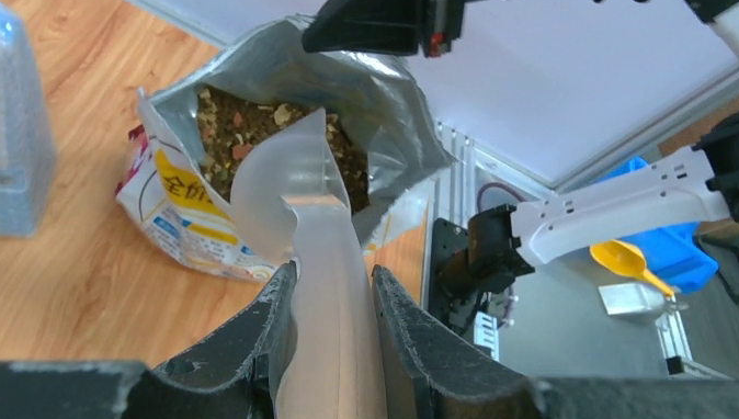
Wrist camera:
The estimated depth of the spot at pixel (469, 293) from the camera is 25.5 in.
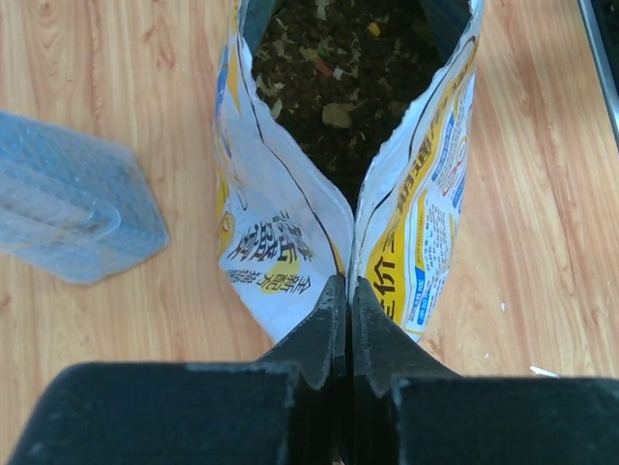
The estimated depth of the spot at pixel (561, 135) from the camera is 14.8 in.
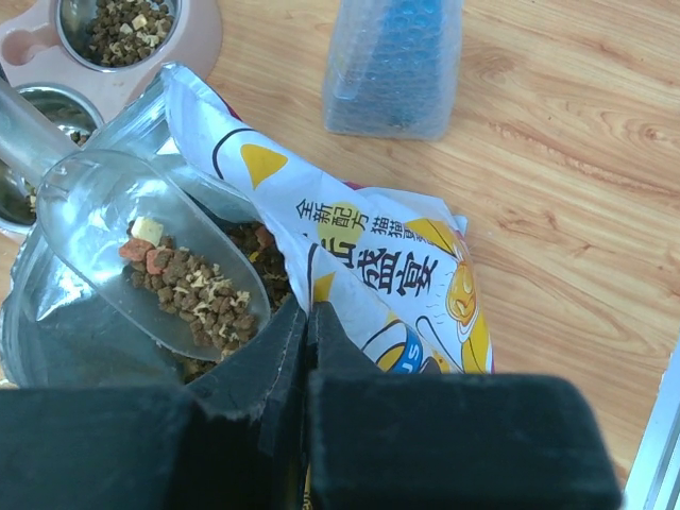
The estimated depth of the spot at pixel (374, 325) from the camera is 6.8 in.
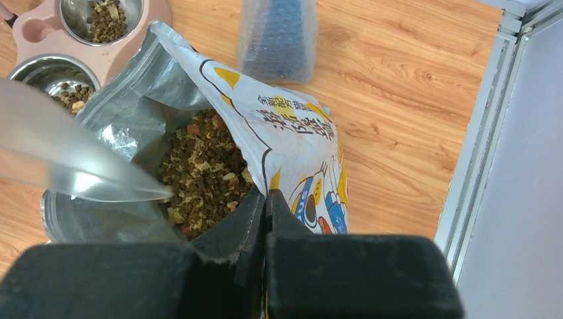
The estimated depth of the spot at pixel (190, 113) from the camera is 10.1 in.
